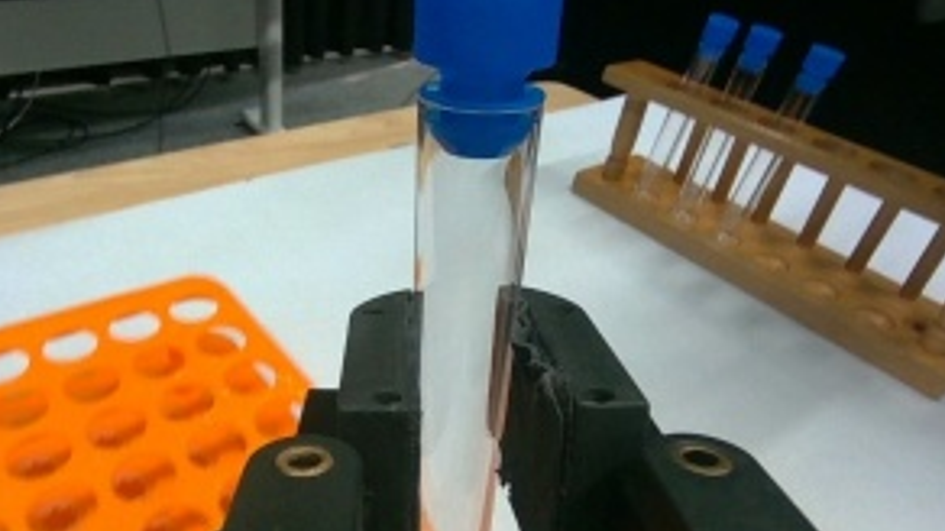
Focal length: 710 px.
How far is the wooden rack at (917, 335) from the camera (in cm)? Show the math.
Actual size: about 9.0 cm
Opposite edges: (781, 310), (846, 144)
Size in the image = sqrt((846 - 781)^2 + (310 - 144)^2) = 178 px
Distance = focal length * actual size / size in the image = 710 * 9.0 / 178 = 35.9 cm
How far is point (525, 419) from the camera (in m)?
0.089
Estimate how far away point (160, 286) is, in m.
0.269
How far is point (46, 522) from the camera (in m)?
0.188
